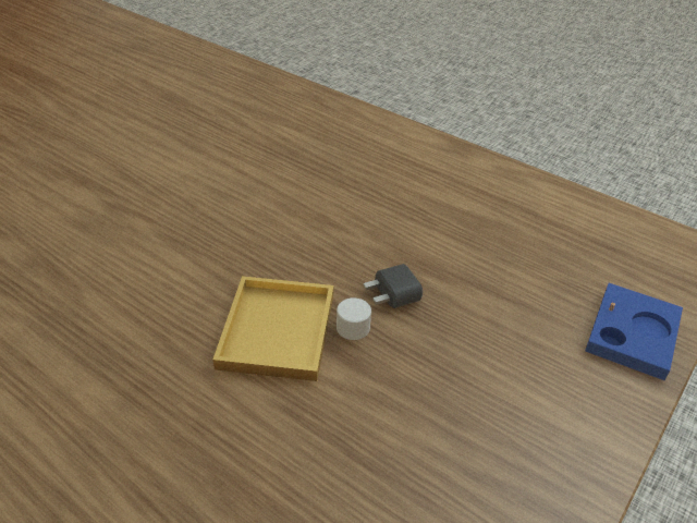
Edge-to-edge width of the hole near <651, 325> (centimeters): 3.6
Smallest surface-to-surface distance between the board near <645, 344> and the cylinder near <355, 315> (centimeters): 20.0
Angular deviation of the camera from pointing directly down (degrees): 49
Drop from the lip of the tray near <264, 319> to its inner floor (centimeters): 0.9
